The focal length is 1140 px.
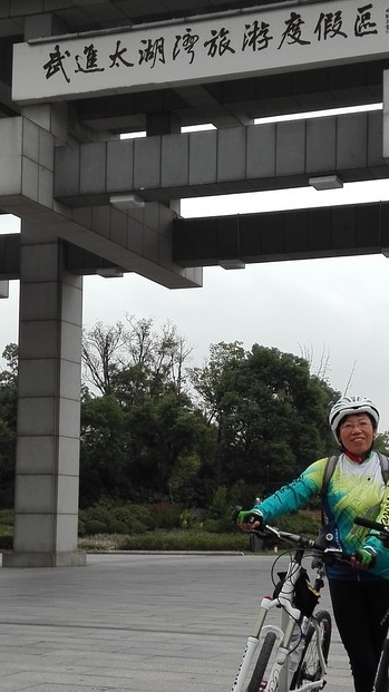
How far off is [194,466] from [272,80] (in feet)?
109

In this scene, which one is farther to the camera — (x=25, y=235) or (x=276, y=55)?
(x=25, y=235)

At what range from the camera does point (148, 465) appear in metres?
54.7

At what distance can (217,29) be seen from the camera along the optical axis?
60.4 feet

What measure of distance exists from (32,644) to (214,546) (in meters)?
27.8

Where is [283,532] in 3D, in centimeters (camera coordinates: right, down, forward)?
(40, 85, 514)

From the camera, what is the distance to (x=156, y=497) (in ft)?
176

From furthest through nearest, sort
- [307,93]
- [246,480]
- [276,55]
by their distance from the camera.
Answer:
[246,480]
[307,93]
[276,55]

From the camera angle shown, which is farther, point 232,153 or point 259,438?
point 259,438

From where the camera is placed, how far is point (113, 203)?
19.4 meters

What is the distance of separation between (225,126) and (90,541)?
66.3 feet

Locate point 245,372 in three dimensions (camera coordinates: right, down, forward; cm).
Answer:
(250, 132, 5561)

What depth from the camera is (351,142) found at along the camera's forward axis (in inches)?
704

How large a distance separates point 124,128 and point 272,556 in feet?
46.1

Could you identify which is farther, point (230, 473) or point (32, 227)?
point (230, 473)

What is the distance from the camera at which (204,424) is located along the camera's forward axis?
54.6 metres

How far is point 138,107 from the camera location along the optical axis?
2244 cm

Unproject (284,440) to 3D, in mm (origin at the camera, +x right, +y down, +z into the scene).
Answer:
(4237, 4453, 53342)

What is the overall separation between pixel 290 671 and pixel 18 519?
1910 cm

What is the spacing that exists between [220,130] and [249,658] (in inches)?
587

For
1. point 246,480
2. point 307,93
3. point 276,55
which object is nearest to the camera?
point 276,55

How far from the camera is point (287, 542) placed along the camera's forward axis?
16.7 ft

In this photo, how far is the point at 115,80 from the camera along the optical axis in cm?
1912
